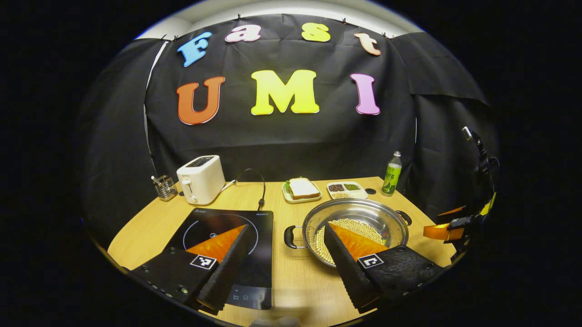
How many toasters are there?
One

i need the depth for the toaster at column 200, row 179
428 mm

farther from camera: the surface at column 341, row 251 than the sandwich plate at column 302, row 190? Write 1 for yes and 0 for no.
0

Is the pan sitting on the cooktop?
No, it's beside it.

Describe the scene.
A wooden table holds kitchen items, including a white toaster, a black cooktop, a metal pan, a sandwich on a plate and a green bottle. Black cloth hangs behind it with colorful letters on it. Two gripper fingers with orange parts reach in from the bottom.

Tell me the distance from the camera to the induction cooktop at column 258, row 257.
230 mm

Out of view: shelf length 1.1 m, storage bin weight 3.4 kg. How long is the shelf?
1.1 m

